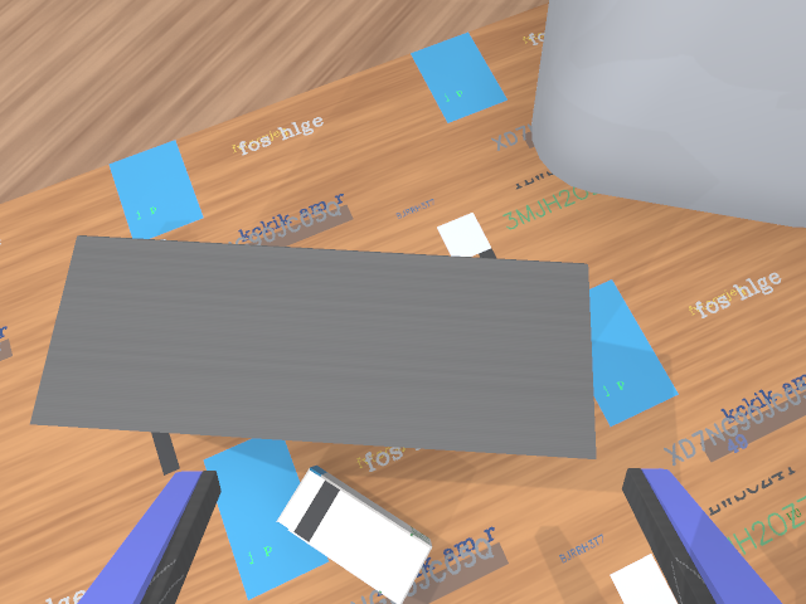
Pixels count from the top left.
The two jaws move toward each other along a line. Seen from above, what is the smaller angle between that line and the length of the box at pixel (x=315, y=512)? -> 31°
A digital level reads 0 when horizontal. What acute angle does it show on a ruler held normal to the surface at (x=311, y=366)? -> 90°
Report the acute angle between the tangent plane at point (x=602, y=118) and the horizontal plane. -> 90°
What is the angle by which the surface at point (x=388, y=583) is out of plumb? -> 90°
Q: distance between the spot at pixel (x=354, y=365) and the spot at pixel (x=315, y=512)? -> 87 millimeters
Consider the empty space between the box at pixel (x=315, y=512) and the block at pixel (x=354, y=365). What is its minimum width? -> 11 millimeters
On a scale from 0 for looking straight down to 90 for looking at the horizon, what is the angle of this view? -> 15°
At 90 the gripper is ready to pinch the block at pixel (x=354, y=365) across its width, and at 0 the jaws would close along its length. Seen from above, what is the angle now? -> 4°
